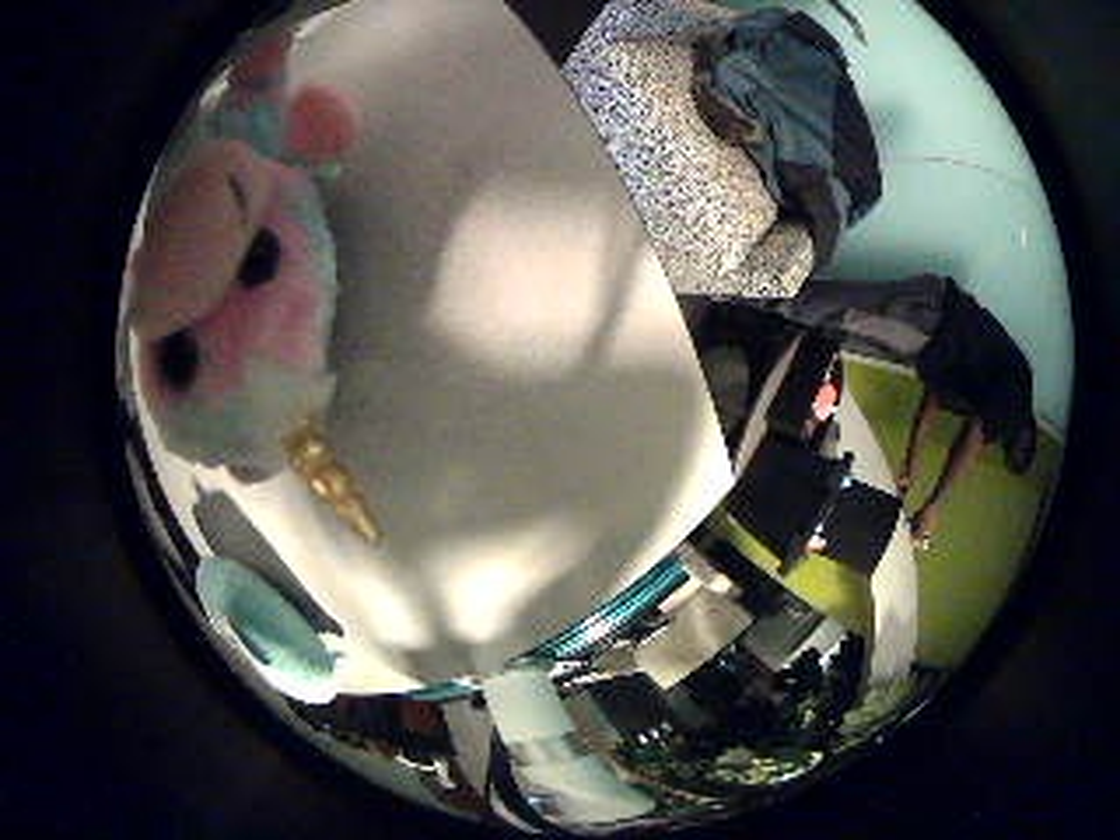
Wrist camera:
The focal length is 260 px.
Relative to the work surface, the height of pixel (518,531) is 0 cm.
